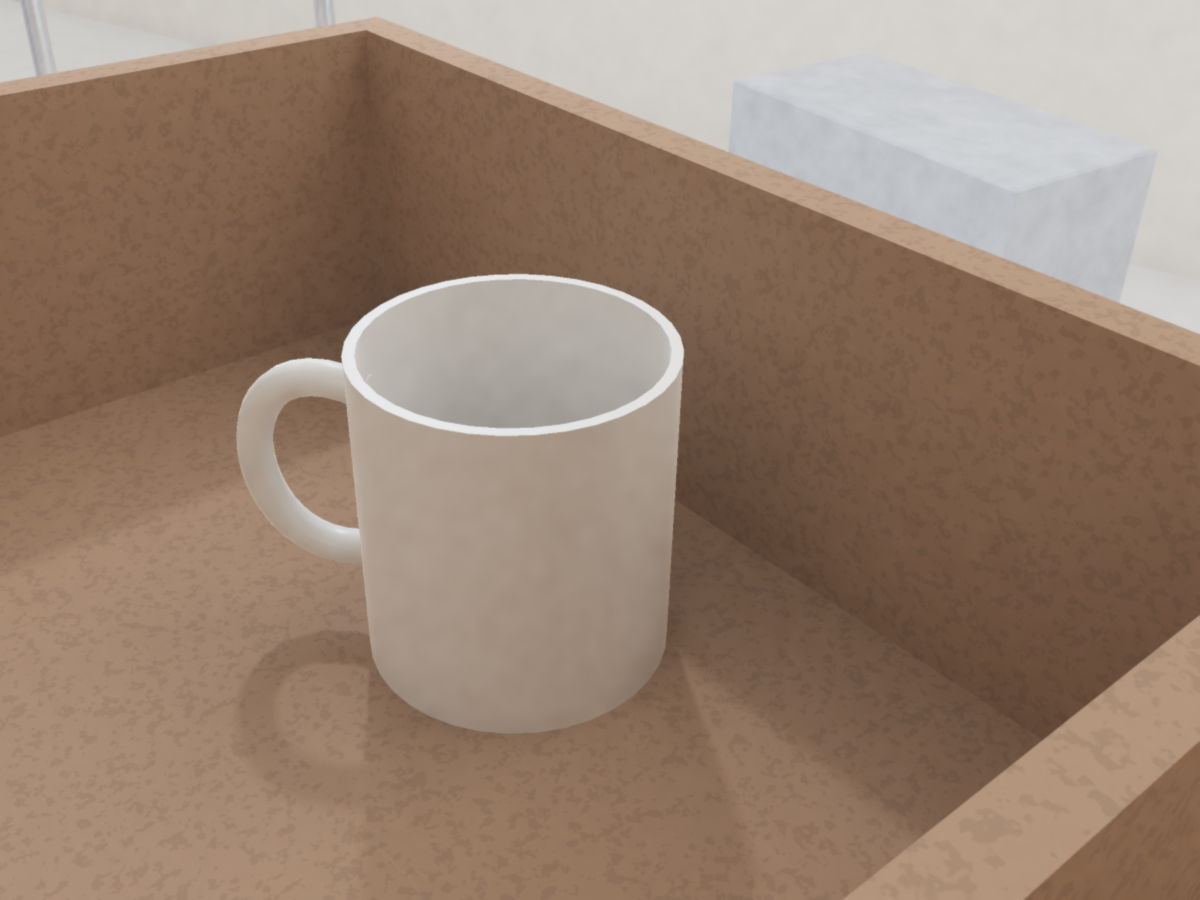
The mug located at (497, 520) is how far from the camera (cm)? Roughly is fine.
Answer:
30 cm.
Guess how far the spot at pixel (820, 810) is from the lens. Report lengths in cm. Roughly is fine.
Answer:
Approximately 32 cm.
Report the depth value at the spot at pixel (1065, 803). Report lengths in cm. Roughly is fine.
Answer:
The spot at pixel (1065, 803) sits about 17 cm away.
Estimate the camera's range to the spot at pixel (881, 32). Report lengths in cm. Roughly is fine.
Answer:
265 cm from the camera.
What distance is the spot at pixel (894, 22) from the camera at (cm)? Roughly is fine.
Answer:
The spot at pixel (894, 22) sits about 263 cm away.
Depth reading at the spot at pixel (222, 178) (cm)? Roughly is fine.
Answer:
47 cm from the camera.
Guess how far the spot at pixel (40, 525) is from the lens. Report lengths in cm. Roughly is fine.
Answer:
Approximately 41 cm.
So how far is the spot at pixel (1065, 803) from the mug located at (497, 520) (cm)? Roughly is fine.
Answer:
About 16 cm.
